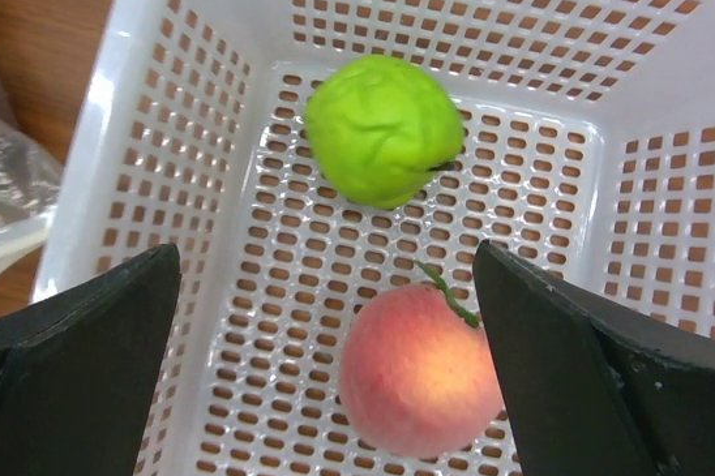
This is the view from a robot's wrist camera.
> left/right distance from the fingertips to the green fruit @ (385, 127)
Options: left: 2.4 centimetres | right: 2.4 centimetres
right: 2.4 centimetres
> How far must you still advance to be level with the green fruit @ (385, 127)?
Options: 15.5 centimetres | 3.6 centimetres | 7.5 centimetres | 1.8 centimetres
7.5 centimetres
